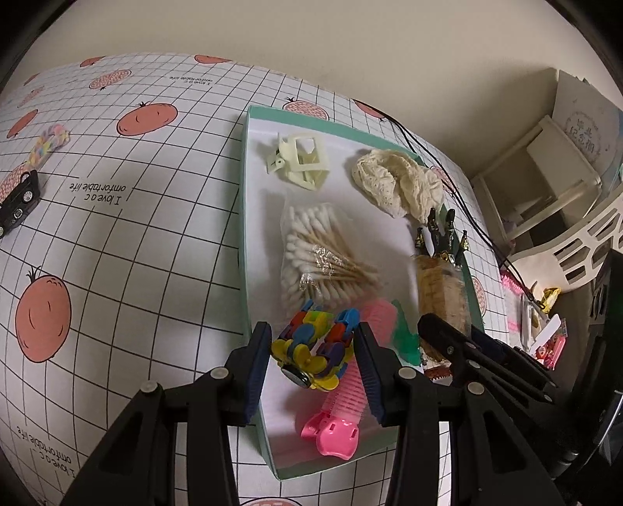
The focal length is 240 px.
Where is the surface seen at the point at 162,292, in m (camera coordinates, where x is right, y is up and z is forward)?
(-0.095, -0.015, 0.132)

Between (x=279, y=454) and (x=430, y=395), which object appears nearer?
(x=430, y=395)

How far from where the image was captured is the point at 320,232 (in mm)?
154

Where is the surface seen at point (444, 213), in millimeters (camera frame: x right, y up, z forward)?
(156, 63, 242)

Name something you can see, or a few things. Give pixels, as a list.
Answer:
- tray (247, 217)
- multicoloured link toy (315, 350)

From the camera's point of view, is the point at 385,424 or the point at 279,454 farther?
the point at 279,454

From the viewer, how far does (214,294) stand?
0.480 ft

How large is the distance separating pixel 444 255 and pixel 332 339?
16.5cm

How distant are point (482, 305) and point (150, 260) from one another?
1.228ft

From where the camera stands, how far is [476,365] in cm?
9.1

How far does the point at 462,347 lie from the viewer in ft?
0.385

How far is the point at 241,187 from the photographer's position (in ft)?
0.531

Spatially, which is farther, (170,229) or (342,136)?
(342,136)

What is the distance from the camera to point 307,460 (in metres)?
0.112

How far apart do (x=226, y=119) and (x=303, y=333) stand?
235 mm

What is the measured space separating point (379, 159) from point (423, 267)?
148 millimetres

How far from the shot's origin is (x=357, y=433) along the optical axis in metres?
0.117

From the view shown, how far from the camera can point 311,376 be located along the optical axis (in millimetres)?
100
